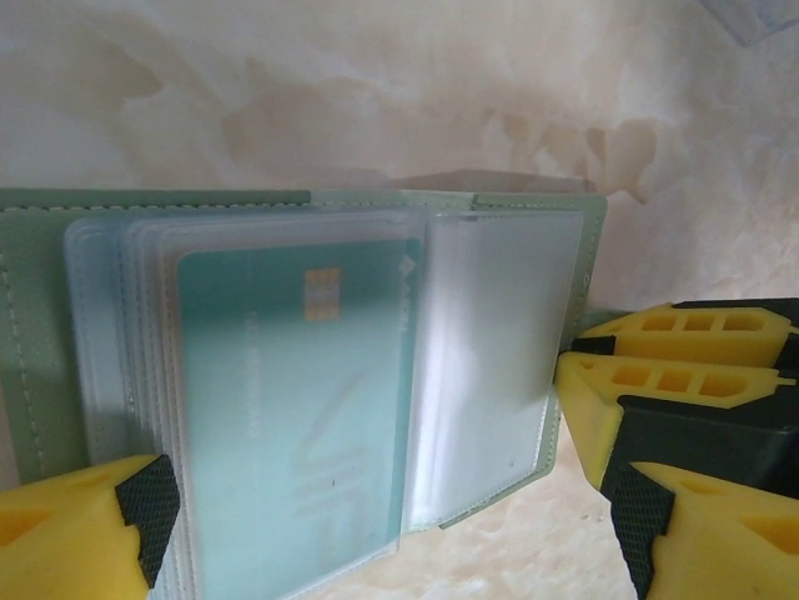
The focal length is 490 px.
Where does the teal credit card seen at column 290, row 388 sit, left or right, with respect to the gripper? Left.
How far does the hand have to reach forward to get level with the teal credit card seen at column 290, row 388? 2.3 centimetres.
